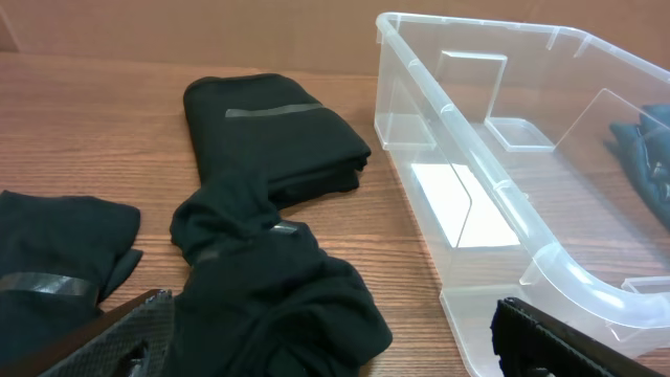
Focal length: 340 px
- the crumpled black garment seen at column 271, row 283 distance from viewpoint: 199 mm
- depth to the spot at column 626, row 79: 367 mm
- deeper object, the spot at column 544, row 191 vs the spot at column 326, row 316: the spot at column 544, row 191
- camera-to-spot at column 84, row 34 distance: 520 mm
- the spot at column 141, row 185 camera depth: 334 mm
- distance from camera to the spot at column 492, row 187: 170 mm
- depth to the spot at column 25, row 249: 232 mm
